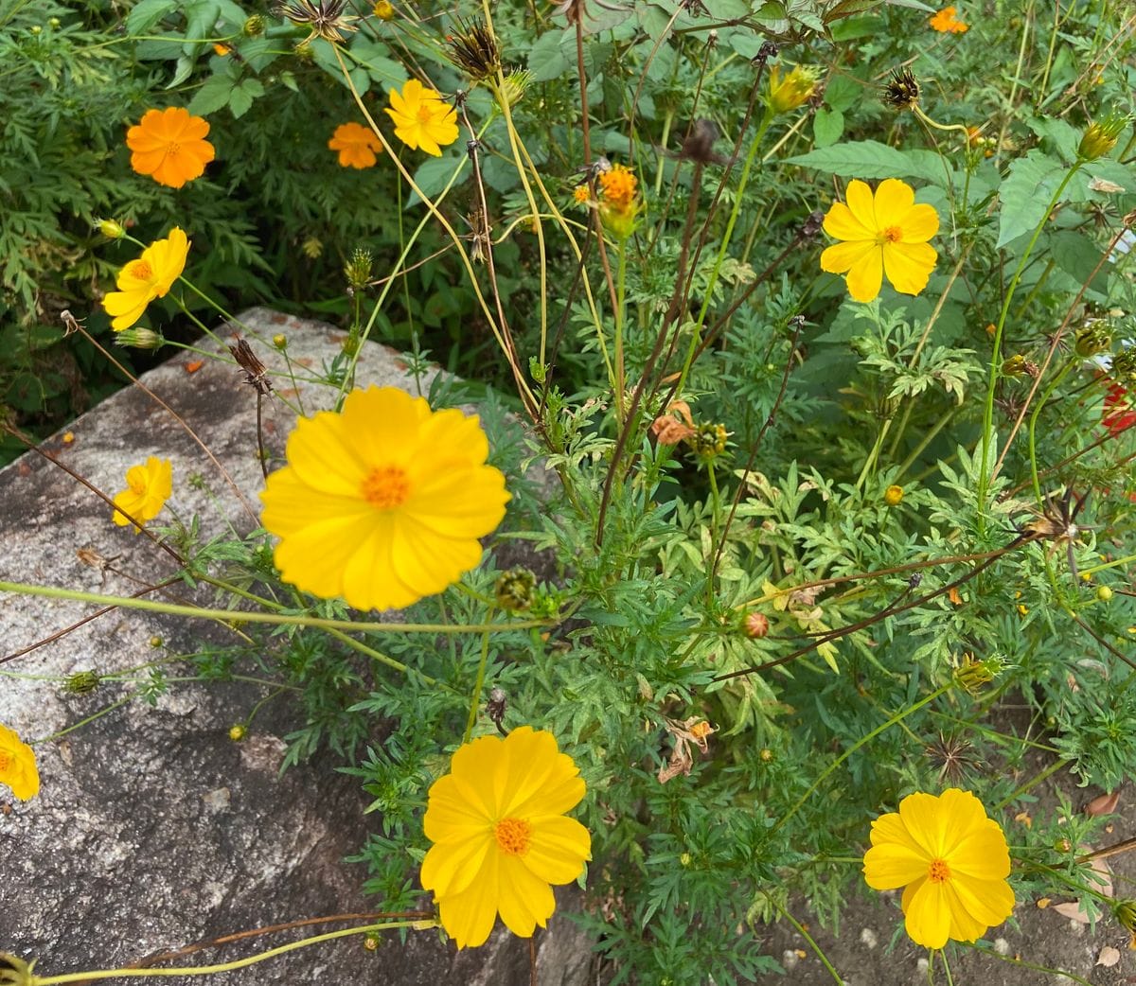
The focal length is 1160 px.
estimated depth of the broad green leaf at pixel (x=873, y=162) (inches) = 23.3
sensor-to-pixel (x=413, y=526) distance (inches) = 14.4
depth at the orange cosmos flower at pixel (x=170, y=146) (inches) = 25.6
the orange cosmos flower at pixel (x=170, y=146)–the broad green leaf at pixel (x=873, y=162) distance (inches) = 15.1
pixel (x=27, y=96) depth (inches) = 28.0
further back: pixel (x=96, y=181) or pixel (x=551, y=806) = pixel (x=96, y=181)
d(pixel (x=27, y=96), pixel (x=413, y=526)) (inches) = 20.2
